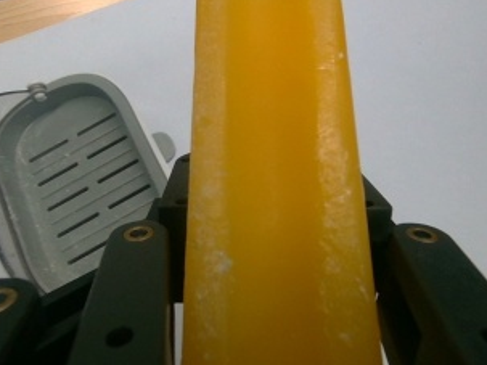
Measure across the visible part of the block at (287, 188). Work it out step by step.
True size ≈ 3.7 cm
Edges: (190, 188), (362, 188)
Size in pixels = 362 - 190 = 172 px
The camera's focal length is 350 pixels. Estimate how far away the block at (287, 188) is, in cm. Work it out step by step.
Distance = focal length * true size / size in pixels = 350 * 3.7 / 172 = 7.5 cm
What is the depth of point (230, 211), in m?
0.07
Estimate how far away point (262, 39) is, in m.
0.08
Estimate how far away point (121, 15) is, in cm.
27.5
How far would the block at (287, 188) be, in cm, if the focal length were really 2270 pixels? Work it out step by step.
Distance = focal length * true size / size in pixels = 2270 * 3.7 / 172 = 48.8 cm
